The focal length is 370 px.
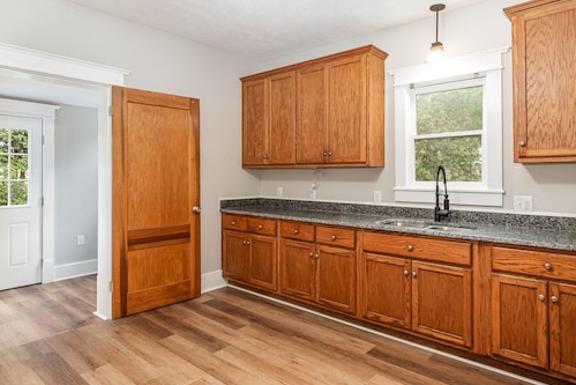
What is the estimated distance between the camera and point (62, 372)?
2492mm

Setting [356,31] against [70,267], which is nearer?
[356,31]

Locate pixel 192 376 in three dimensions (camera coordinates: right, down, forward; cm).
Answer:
(-62, 119, 243)

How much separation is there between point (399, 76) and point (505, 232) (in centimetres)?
170

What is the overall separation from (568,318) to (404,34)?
2.63 meters

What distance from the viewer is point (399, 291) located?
9.16 feet

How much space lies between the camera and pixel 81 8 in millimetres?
3254

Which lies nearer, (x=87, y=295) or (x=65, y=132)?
(x=87, y=295)

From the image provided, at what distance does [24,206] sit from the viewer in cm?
462

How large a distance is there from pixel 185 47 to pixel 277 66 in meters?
1.11

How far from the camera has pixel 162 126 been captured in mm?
3725

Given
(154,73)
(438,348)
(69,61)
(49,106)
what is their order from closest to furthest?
(438,348)
(69,61)
(154,73)
(49,106)

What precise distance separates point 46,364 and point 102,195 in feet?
4.75

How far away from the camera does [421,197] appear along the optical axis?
10.9ft

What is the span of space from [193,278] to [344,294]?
5.45 ft

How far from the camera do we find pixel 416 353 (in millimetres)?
2674

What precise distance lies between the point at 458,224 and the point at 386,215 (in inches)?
28.7

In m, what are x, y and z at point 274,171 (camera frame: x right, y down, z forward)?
(-0.17, -0.26, 4.66)

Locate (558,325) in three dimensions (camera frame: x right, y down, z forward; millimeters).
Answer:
(1575, 773, 2093)

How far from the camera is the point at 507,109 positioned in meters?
2.85

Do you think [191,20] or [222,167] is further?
[222,167]

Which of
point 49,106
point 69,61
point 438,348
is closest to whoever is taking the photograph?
point 438,348

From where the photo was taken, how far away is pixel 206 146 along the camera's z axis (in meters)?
4.18
